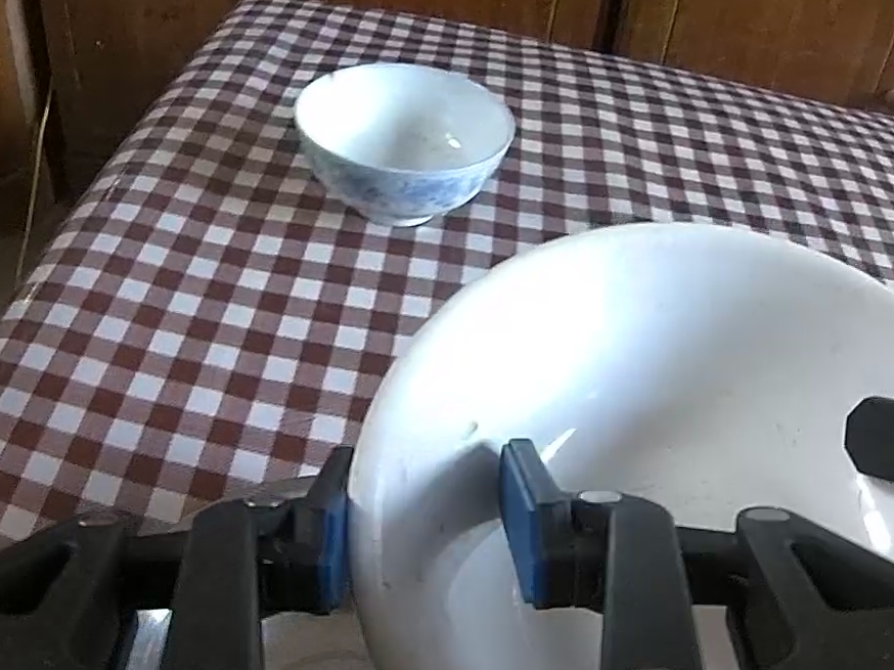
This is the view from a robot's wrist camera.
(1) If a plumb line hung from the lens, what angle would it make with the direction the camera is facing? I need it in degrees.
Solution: approx. 44 degrees
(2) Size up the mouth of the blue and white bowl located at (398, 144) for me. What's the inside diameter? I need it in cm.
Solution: approx. 12.0 centimetres
